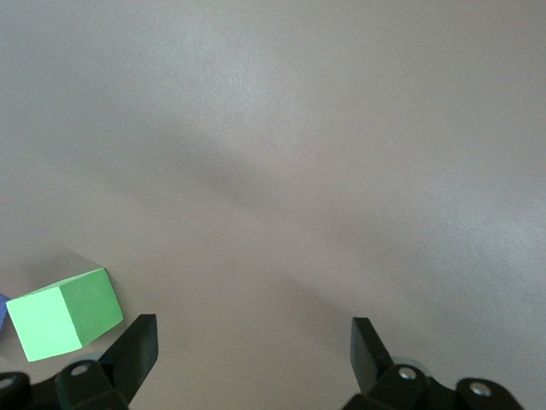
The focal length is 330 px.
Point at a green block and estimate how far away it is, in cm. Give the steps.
Pixel: (60, 318)
Endpoints: (54, 284), (79, 348)
Size in the image = sqrt((79 - 54)^2 + (348 - 284)^2) = 69 px
Physical size: about 6.1 cm
Distance = focal length * physical size / size in the image = 330 * 6.1 / 69 = 29.2 cm
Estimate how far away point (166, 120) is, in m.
0.31
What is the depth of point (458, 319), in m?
0.30
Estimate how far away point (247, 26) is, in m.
0.28
